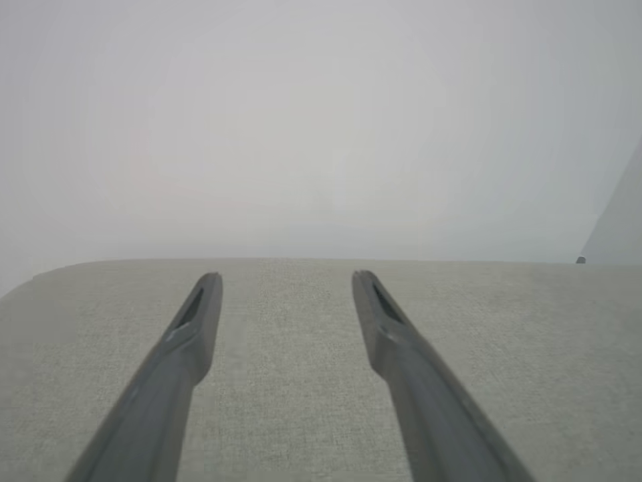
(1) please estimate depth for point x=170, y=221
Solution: The depth is 54.2cm.
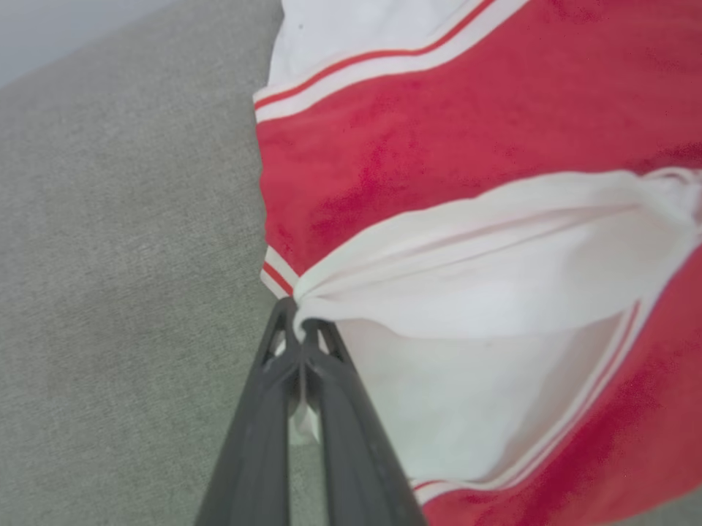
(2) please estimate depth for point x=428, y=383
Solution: The depth is 15.2cm.
